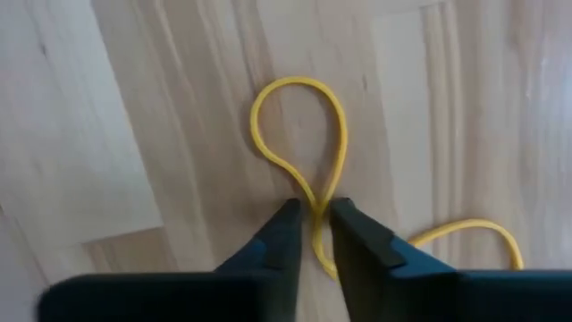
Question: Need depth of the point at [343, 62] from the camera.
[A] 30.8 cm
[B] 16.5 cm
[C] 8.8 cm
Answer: [C] 8.8 cm

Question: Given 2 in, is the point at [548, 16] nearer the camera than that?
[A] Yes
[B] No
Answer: [B] No

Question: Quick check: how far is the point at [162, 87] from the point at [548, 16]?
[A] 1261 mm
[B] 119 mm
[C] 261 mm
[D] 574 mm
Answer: [B] 119 mm

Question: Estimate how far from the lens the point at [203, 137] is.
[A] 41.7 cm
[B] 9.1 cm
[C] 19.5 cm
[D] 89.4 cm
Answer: [B] 9.1 cm

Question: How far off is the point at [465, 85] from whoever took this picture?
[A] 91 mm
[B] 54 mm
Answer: [A] 91 mm

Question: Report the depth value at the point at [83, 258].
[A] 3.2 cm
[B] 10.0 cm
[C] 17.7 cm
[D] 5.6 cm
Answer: [B] 10.0 cm

